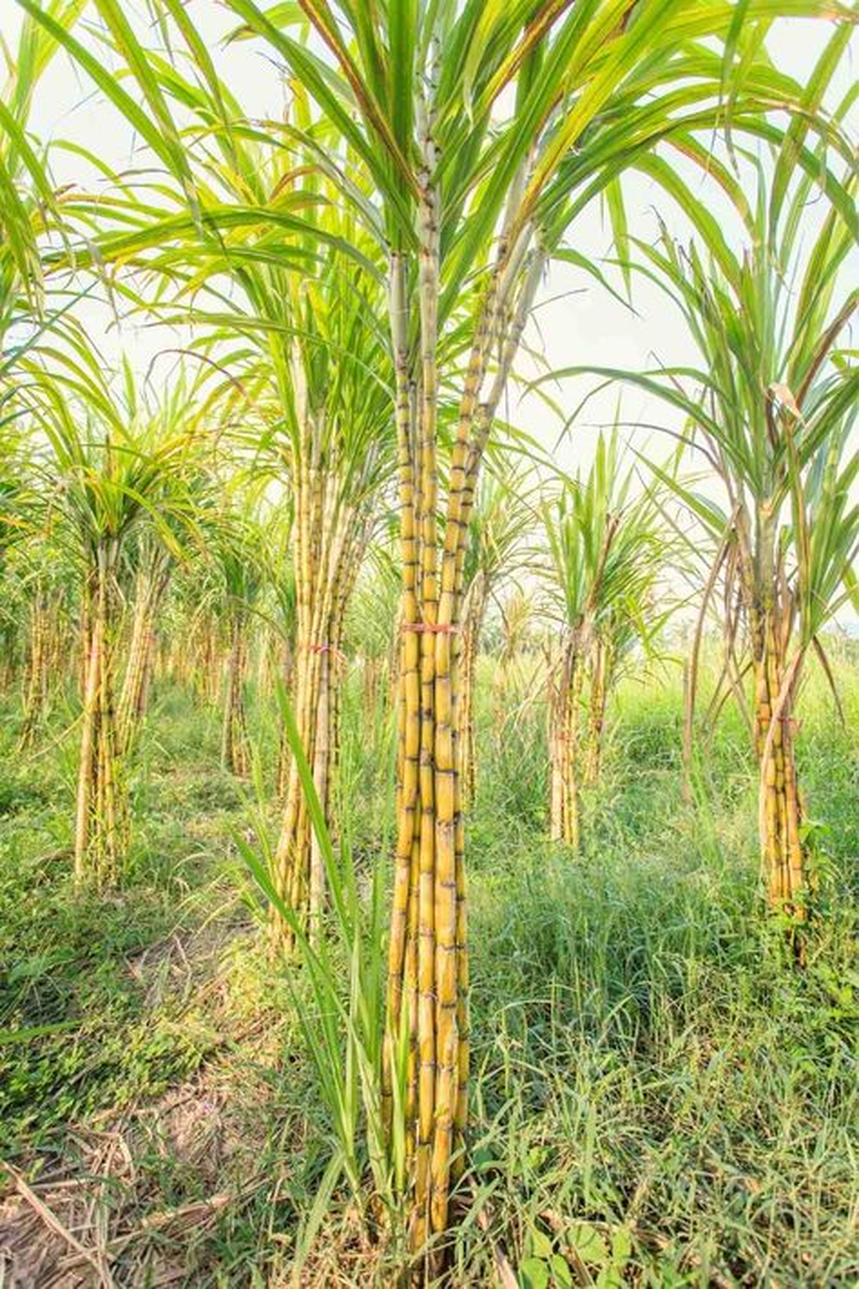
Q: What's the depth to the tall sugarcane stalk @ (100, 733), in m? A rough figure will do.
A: 3.58
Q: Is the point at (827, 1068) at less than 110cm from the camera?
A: No.
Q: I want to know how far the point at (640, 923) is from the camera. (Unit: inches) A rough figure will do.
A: 107
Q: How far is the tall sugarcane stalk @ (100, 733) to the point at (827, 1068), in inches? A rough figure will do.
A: 123
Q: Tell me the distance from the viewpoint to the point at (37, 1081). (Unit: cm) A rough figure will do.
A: 240
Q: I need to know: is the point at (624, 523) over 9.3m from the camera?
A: No.
